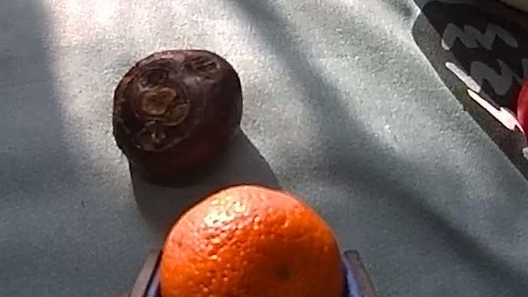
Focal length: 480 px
If you had to point to where the dark brown fruit at [173, 113] is, would you point left or right of centre?
1) right
2) left
Answer: 2
Suppose one were moved onto the camera's line of sight to the other, both keeping their distances. Which of the dark brown fruit at [173, 113] or the orange mandarin at [251, 277] would be blocked?
1) the orange mandarin
2) the dark brown fruit
Answer: 2
